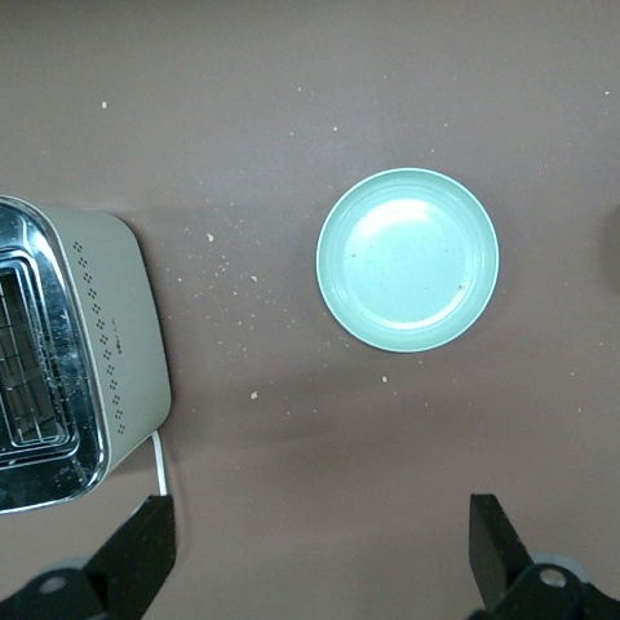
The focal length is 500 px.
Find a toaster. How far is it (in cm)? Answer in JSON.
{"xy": [45, 283], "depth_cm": 37.7}
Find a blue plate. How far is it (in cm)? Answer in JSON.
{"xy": [407, 248], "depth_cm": 56.2}
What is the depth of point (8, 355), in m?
0.396
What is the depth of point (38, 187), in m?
0.544
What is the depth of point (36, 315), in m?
0.379
